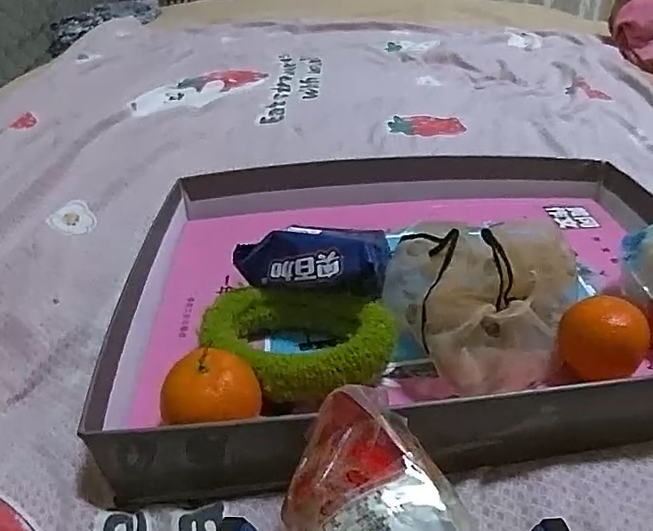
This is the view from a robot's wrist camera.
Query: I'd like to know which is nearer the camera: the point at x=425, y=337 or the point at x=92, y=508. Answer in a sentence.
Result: I'd say the point at x=92, y=508.
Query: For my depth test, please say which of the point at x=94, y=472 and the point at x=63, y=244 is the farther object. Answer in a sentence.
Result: My answer is the point at x=63, y=244.
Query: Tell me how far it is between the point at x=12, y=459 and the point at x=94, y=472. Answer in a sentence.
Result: It comes to 4.4 cm.
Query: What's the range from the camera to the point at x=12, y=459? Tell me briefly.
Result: Around 19.4 cm.
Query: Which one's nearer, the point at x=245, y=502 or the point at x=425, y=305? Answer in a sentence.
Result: The point at x=245, y=502 is nearer the lens.
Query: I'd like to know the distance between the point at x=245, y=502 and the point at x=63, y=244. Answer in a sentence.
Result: My estimate is 23.3 cm.
